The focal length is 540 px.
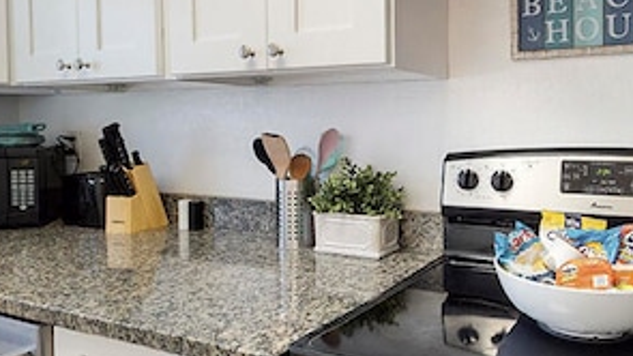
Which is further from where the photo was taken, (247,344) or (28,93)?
(28,93)

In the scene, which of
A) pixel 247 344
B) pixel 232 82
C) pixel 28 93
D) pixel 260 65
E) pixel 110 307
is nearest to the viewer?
pixel 247 344

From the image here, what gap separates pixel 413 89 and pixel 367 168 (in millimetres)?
251

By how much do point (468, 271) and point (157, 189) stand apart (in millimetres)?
1195

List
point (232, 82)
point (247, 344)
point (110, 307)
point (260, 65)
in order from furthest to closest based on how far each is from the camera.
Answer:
point (232, 82), point (260, 65), point (110, 307), point (247, 344)

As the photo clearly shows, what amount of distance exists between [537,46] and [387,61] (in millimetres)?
405

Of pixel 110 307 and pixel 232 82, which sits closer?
pixel 110 307

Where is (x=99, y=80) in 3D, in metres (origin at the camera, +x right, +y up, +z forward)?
(-0.59, 0.29, 1.73)

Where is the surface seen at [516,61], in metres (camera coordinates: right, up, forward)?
(0.51, 0.30, 1.27)

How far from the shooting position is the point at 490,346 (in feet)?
2.73

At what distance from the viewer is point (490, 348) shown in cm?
82

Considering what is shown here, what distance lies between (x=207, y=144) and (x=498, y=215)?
1.07m

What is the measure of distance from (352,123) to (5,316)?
88 cm

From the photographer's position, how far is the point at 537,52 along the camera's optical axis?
4.04 ft

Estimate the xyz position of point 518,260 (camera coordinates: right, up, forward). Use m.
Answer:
(0.36, -0.15, 0.92)

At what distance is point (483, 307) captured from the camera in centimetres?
101

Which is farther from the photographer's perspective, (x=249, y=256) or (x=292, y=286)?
(x=249, y=256)

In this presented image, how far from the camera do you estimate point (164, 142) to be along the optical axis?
6.70 feet

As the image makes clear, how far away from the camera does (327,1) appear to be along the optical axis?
1.21 metres

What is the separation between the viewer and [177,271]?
1.38 metres

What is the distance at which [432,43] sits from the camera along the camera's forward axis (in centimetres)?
130

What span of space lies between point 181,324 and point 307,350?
0.85ft

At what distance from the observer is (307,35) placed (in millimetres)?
1246
